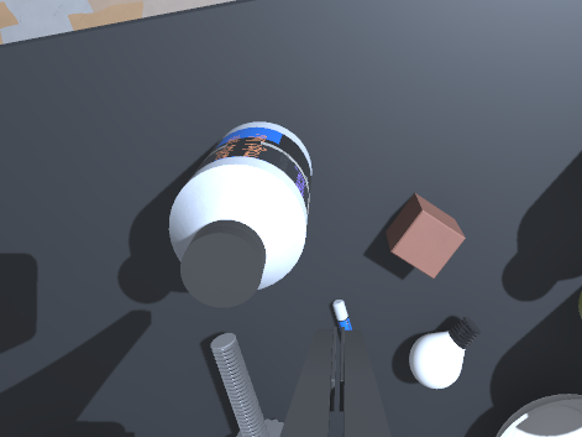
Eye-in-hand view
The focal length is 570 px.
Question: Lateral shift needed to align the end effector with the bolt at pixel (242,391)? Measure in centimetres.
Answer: 6.0 left

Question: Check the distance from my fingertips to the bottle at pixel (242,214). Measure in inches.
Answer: 4.0

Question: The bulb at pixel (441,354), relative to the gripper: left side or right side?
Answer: right

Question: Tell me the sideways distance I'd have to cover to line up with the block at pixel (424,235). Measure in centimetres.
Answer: 4.4 right

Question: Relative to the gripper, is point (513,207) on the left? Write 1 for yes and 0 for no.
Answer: 0

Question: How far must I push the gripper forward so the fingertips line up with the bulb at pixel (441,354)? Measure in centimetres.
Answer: 17.9

